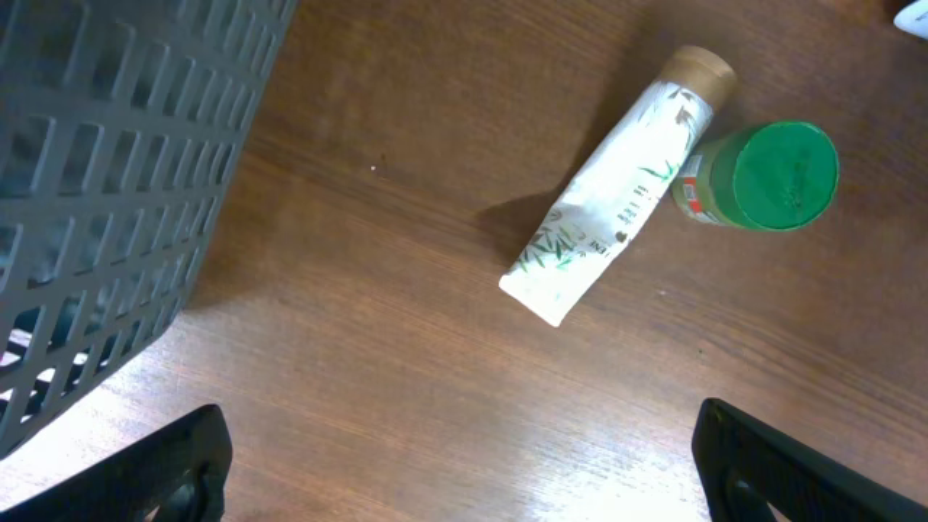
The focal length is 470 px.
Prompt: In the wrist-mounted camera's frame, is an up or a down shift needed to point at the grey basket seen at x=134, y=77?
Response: up

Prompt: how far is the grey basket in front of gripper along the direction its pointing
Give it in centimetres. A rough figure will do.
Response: 12

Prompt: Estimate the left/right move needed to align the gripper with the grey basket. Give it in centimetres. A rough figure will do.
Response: left: 13

